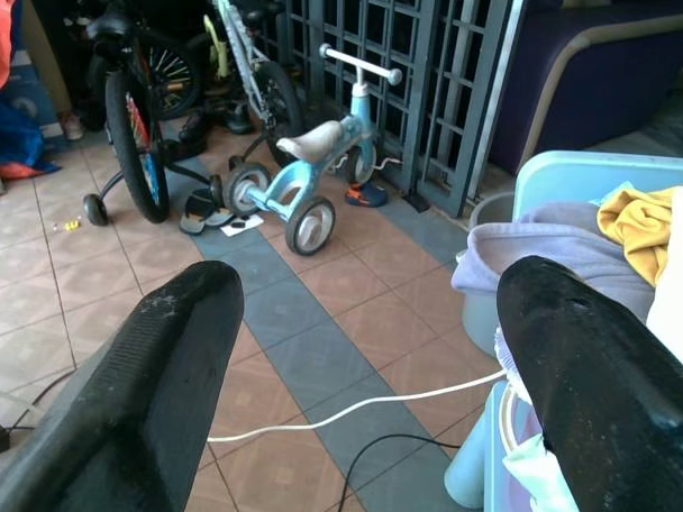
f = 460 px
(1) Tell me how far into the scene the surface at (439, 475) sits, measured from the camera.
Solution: Roughly 89 centimeters
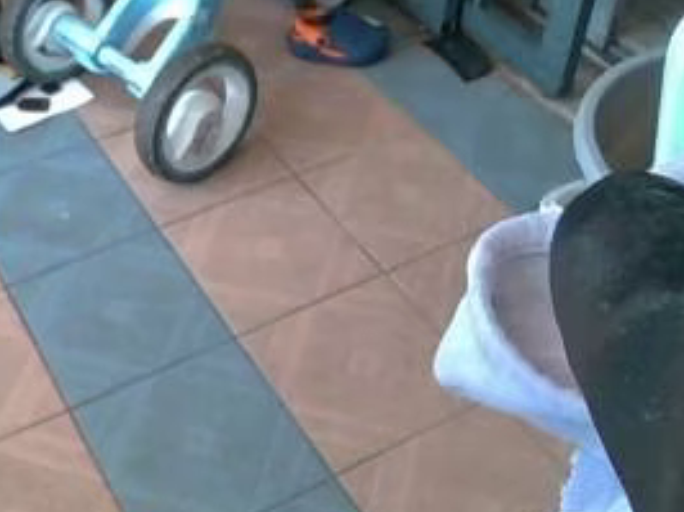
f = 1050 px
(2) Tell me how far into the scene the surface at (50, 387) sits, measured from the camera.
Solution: Roughly 107 centimeters
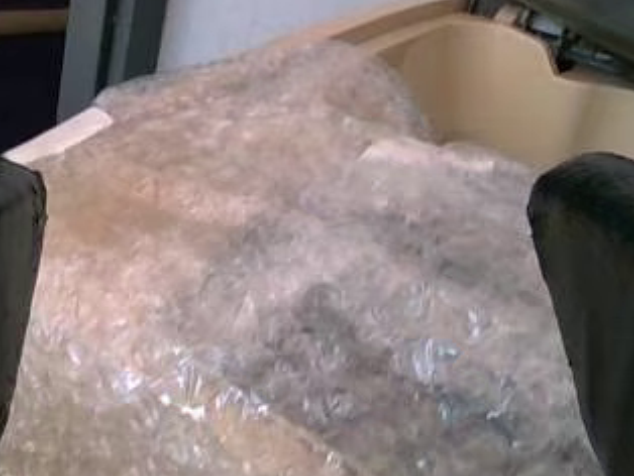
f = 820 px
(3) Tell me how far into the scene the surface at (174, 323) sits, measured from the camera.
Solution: Roughly 18 centimeters
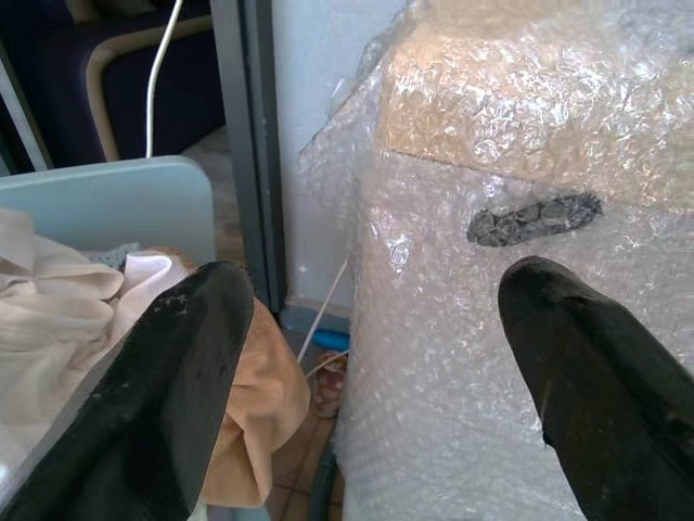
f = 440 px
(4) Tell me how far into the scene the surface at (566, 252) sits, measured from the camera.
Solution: Roughly 19 centimeters
